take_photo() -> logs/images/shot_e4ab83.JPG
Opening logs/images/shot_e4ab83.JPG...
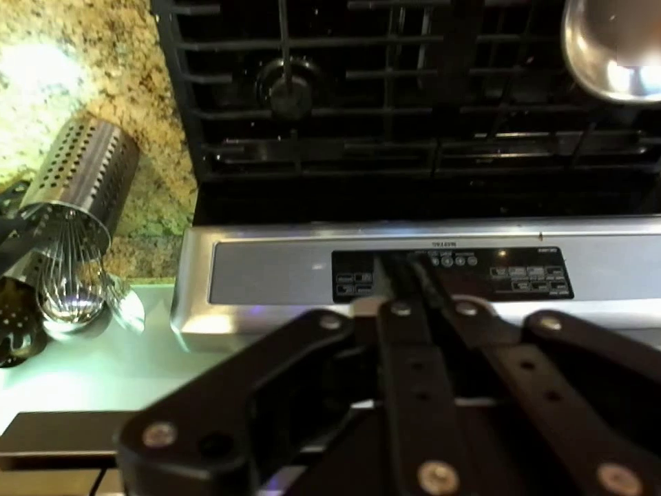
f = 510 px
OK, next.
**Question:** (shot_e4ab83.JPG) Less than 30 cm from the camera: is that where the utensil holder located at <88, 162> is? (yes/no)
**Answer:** no

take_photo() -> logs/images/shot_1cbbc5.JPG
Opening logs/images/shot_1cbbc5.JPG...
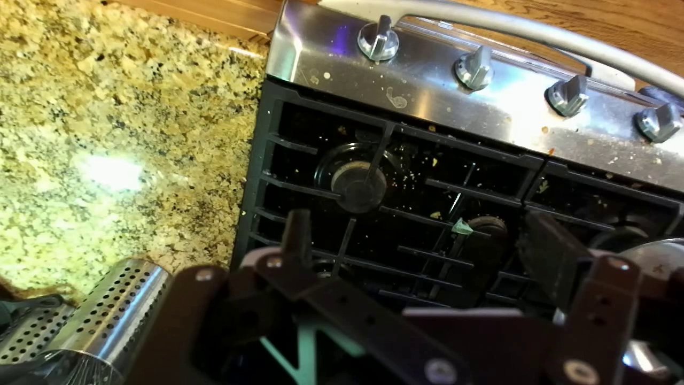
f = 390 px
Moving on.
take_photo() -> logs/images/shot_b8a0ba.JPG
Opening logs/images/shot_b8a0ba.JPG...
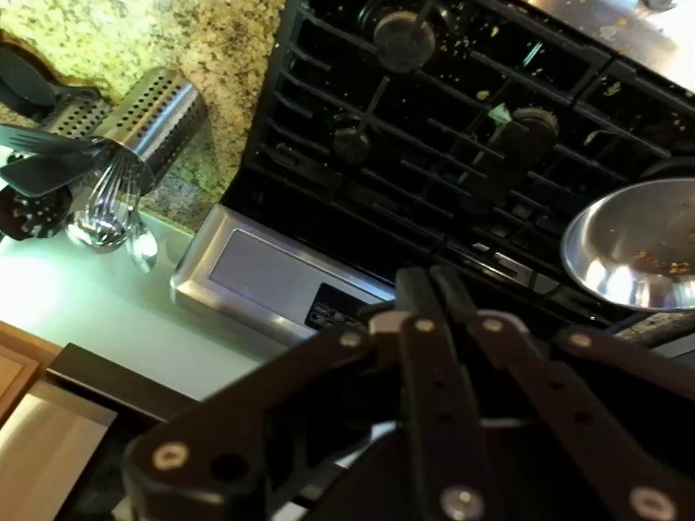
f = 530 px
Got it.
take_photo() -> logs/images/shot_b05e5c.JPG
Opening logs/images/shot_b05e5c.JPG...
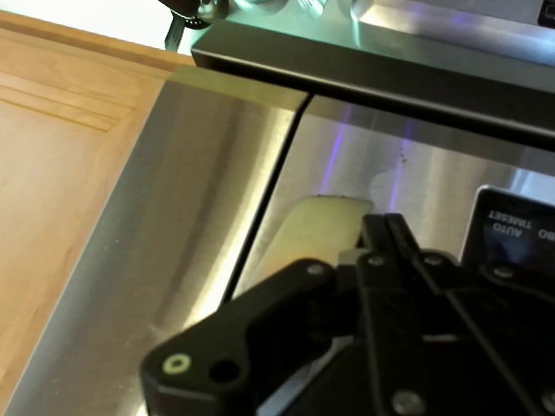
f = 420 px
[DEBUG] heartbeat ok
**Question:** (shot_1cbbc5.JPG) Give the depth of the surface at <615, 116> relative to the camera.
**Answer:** 51.4 cm

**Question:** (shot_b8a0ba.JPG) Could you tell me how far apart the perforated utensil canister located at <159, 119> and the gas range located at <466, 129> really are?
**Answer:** 45.8 cm

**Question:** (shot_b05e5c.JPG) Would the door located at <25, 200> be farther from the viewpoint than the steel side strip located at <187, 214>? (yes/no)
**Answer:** yes

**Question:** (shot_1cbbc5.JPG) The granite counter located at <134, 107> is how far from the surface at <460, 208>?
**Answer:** 47.3 cm

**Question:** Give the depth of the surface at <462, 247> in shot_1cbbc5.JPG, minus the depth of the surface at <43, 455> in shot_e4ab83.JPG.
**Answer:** 29.0 cm

